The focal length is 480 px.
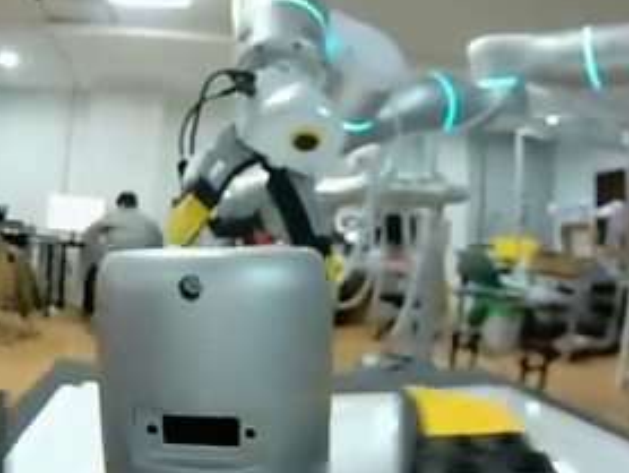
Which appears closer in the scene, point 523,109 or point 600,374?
point 523,109

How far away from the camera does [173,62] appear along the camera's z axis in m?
4.14

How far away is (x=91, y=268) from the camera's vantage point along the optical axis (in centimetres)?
385.0

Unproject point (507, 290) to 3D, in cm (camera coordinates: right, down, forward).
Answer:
(97.1, 28.1, 225.0)

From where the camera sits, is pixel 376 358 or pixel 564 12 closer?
pixel 376 358

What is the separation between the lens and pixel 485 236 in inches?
186.24

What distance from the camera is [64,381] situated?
515 millimetres

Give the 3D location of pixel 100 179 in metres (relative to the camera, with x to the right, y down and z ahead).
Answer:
(-2.176, -0.565, 4.540)

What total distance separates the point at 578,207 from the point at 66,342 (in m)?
4.74

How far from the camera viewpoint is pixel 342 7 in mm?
3250

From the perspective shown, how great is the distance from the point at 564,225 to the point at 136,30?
164.62 inches

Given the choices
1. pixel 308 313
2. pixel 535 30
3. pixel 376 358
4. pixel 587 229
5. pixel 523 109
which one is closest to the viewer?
pixel 308 313

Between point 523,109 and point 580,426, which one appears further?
point 523,109

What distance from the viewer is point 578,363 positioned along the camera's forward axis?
3.53 meters

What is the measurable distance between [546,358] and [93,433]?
2.17 meters

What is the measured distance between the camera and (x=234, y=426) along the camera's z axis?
0.08 m

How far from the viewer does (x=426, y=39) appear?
3.73 meters

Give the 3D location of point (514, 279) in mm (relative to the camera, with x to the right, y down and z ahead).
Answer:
(2041, 460, 4557)

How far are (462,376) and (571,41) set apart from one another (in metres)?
0.56

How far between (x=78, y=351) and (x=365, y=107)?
3.21 m

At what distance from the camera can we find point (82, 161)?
4487 mm

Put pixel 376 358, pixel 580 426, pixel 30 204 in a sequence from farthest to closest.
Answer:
pixel 30 204
pixel 376 358
pixel 580 426

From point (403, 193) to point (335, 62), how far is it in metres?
1.57
